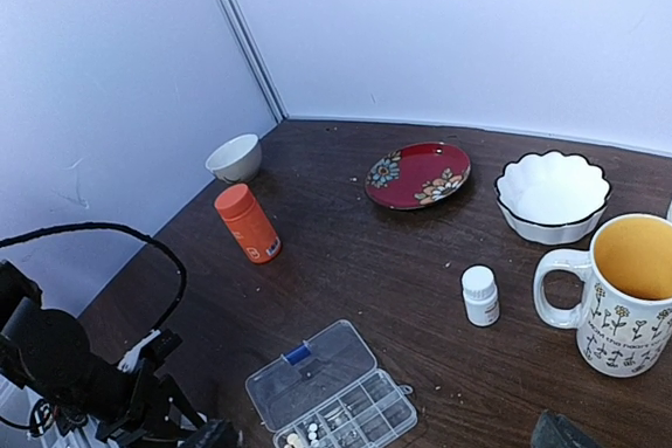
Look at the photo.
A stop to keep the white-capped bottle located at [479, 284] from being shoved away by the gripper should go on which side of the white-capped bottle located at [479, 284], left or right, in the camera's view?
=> Right.
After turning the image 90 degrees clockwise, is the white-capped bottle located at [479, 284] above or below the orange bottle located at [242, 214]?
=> Below.
